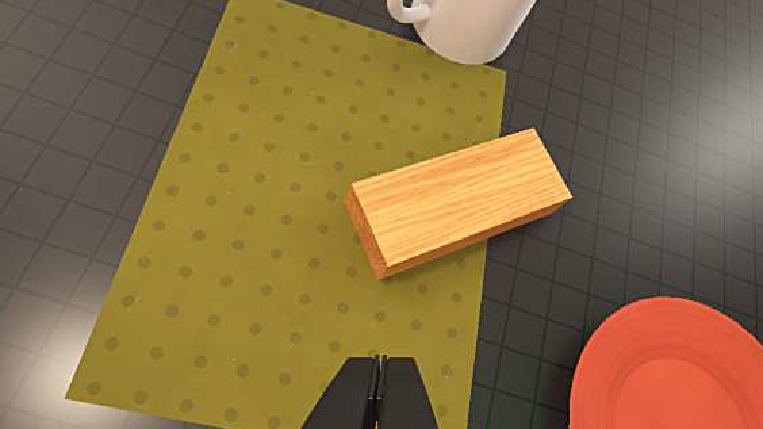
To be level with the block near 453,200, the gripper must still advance 209 mm.
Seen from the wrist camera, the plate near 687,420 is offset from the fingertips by 172 mm to the right.
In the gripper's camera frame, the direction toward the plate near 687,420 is down.
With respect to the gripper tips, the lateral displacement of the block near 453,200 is 29 mm to the right.
